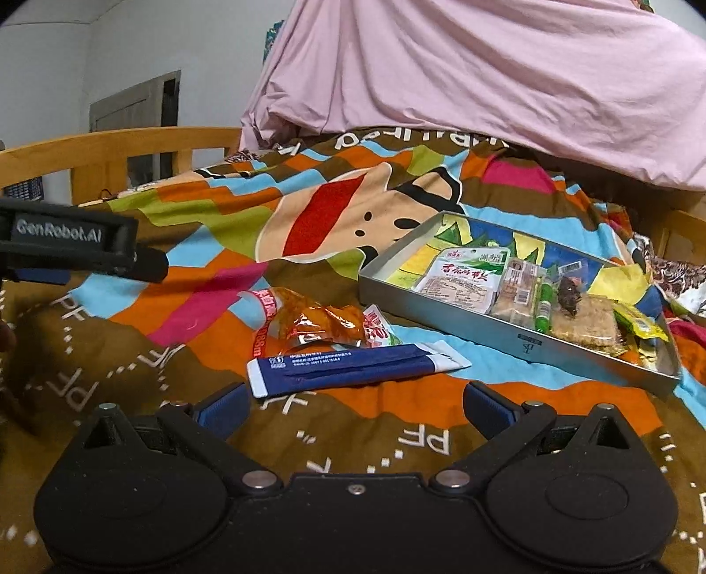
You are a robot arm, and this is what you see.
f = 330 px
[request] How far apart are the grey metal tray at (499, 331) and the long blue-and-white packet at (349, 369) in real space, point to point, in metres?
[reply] 0.144 m
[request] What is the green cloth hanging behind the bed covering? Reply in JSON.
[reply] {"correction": "the hanging cloth is pink, not green", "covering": "can't tell for certain"}
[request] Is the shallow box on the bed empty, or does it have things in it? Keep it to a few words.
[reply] It has things in it.
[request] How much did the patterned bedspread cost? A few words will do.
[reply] Can't tell from the photo.
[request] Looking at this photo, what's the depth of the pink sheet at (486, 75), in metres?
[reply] 0.598 m
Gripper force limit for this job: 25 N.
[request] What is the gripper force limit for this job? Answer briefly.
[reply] 25 N
